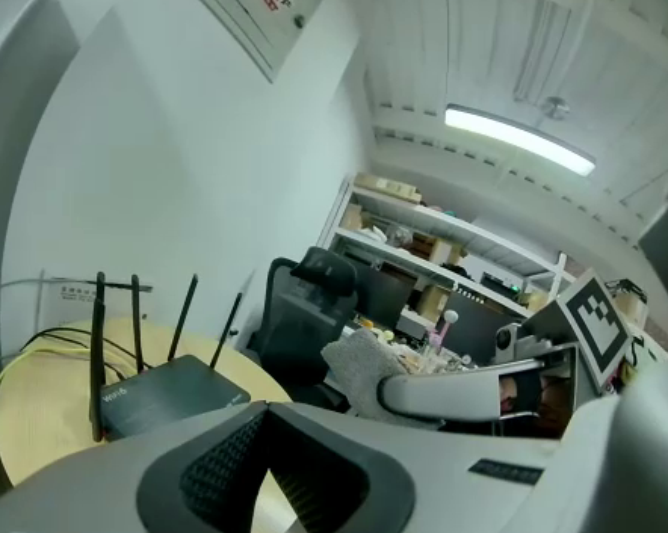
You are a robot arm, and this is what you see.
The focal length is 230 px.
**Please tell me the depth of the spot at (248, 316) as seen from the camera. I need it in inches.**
Estimated at 45.6 inches.

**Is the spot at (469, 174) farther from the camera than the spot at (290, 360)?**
yes

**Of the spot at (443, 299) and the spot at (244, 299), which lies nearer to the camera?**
The spot at (244, 299), I think.

